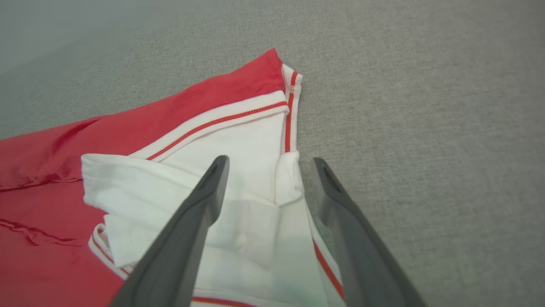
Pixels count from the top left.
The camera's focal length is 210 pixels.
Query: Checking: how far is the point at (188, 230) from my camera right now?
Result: 6.6 cm
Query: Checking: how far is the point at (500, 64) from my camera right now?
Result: 13.9 cm
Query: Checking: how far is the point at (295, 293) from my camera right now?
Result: 10.3 cm
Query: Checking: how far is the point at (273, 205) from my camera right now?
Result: 11.9 cm
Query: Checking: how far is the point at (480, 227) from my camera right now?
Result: 10.6 cm
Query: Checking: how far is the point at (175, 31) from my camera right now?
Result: 24.5 cm
